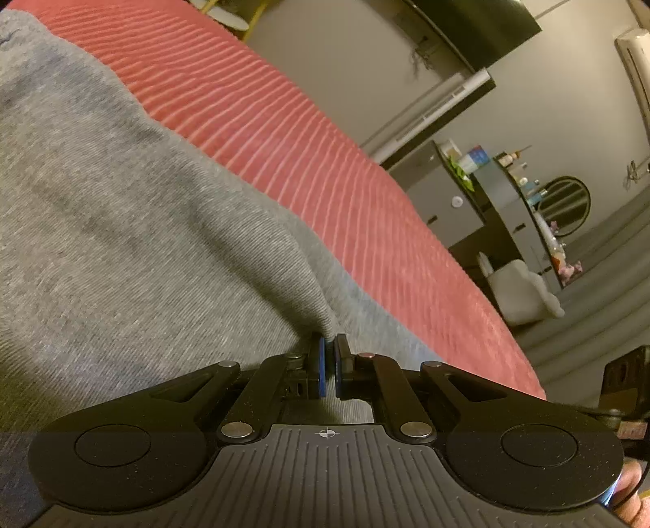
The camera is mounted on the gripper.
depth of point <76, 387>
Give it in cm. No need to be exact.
8
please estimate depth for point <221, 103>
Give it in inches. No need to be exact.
10
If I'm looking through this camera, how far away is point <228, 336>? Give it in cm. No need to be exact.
13
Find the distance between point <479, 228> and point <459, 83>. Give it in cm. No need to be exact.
84
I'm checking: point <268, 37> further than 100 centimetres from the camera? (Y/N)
Y
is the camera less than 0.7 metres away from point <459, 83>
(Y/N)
N
